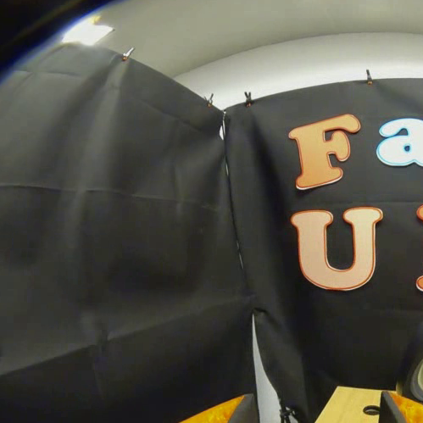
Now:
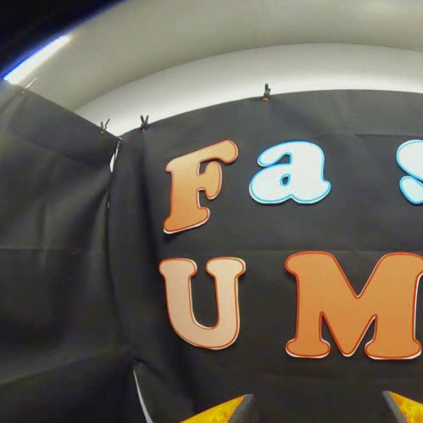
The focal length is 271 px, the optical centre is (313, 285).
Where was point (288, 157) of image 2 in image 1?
[405, 130]
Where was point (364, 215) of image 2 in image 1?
out of view
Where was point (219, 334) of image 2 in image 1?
[354, 275]
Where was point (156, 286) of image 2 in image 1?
[282, 239]
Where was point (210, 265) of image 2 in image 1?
[348, 214]
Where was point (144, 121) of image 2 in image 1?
[248, 97]
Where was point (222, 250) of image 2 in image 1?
[357, 202]
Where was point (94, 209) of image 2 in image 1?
[217, 170]
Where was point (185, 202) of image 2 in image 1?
[316, 163]
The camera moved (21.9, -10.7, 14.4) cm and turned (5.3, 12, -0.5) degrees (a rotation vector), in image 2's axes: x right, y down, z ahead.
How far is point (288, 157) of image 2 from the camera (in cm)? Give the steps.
Match in image 1: (405, 130)
Lens distortion: too large to triangulate
Depth by eye: about 68.2 cm
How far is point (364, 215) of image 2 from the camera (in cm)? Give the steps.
Match in image 1: out of view, so can't triangulate
Depth by eye: about 65.0 cm
